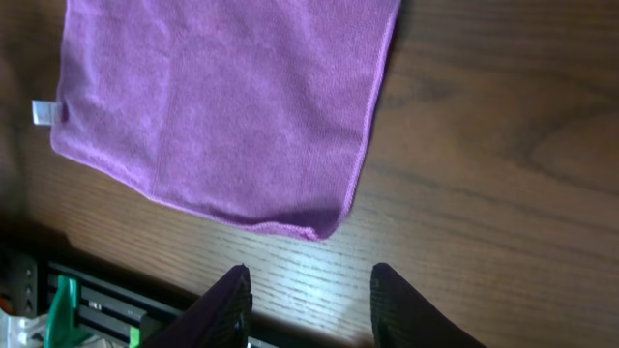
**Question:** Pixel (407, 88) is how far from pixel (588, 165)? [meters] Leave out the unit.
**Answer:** 0.114

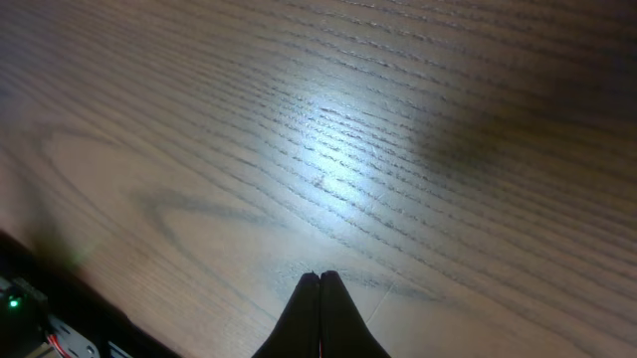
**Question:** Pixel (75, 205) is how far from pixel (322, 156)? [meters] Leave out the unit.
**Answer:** 0.225

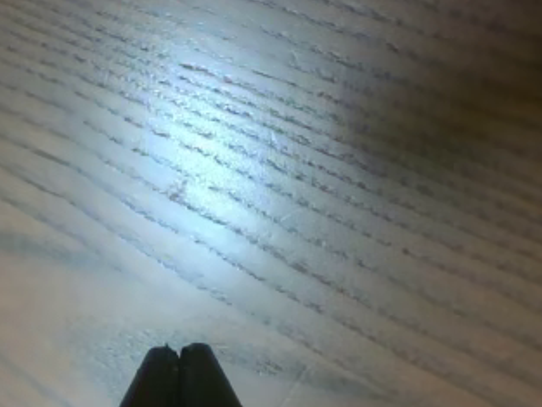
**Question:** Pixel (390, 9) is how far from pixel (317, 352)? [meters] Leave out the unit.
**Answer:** 0.087

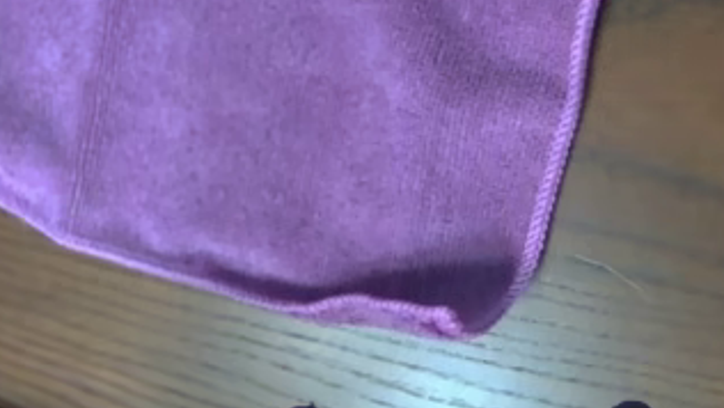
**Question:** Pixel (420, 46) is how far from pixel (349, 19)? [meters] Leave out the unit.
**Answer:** 0.026

